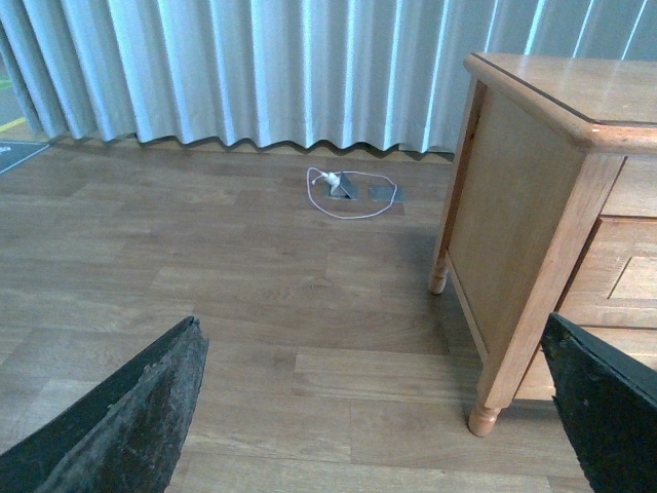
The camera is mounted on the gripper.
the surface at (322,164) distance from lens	1.6 m.
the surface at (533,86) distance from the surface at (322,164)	1.2 m.
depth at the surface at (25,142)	1.7 m.
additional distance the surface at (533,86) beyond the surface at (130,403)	0.4 m.
